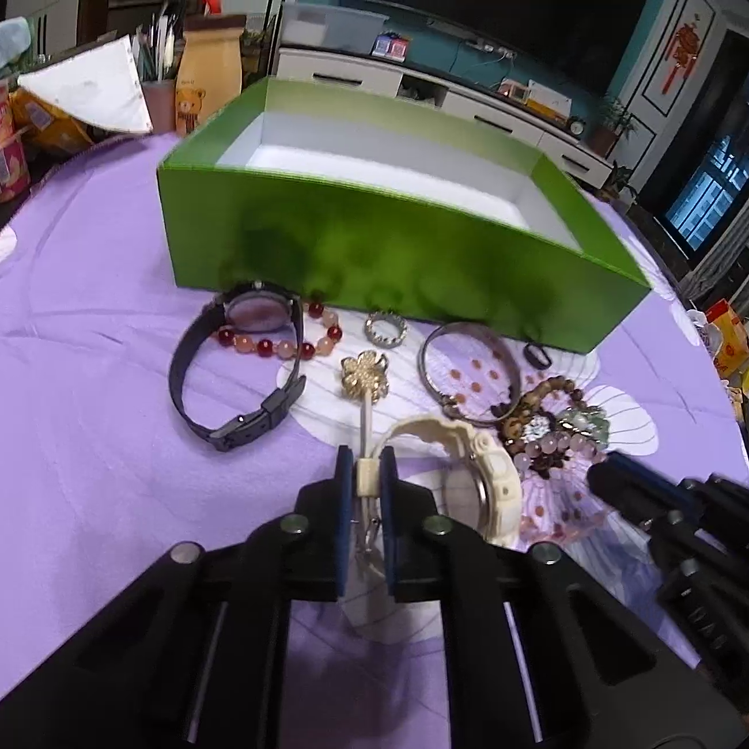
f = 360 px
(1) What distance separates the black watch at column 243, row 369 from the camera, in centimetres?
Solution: 15.4 centimetres
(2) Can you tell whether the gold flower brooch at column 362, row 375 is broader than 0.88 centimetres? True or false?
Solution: true
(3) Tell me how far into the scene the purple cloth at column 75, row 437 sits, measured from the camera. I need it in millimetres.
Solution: 114 millimetres
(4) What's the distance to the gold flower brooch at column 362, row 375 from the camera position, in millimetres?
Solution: 154 millimetres
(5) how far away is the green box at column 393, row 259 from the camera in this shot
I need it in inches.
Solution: 6.3 inches
